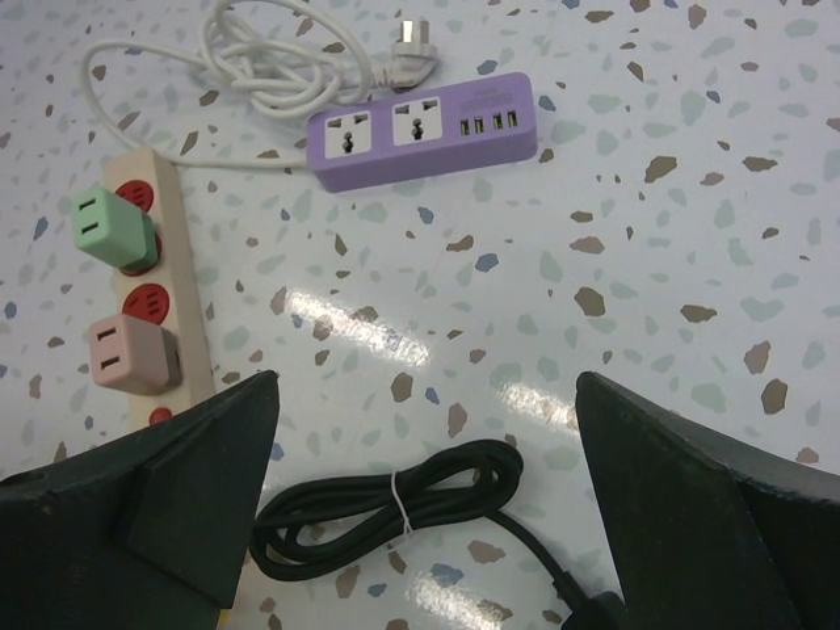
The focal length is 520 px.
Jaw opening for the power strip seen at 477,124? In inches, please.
2.2 inches

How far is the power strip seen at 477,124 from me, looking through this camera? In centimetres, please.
34.0 centimetres

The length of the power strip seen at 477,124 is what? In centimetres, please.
15.6 centimetres

